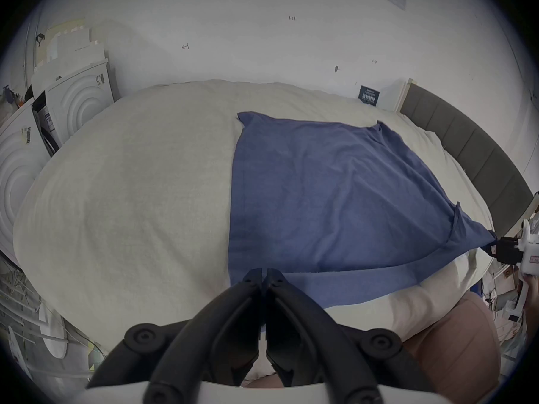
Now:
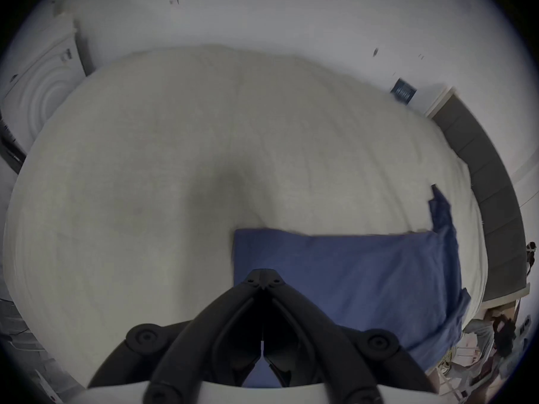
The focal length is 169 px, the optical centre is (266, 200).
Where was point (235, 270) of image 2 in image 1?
[232, 148]
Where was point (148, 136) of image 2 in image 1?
[183, 115]
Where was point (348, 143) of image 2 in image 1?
[306, 115]
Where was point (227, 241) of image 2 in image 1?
[229, 141]
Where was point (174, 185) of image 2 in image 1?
[201, 127]
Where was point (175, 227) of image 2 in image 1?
[200, 138]
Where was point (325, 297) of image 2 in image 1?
[290, 161]
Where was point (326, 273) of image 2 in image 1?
[289, 151]
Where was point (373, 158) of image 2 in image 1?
[326, 121]
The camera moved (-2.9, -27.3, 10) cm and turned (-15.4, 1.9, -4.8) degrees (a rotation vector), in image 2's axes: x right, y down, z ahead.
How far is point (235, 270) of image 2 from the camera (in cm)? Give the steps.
In image 1: (232, 148)
Lens distortion: too large to triangulate
Estimated depth ≈ 18.3 cm
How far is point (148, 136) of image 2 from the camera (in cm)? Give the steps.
In image 1: (183, 115)
Lens distortion: too large to triangulate
Estimated depth ≈ 24.2 cm
